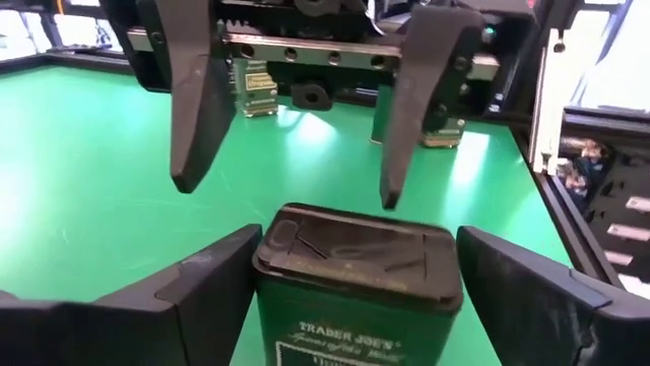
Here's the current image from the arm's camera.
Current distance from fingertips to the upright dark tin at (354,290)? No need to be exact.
About 3cm
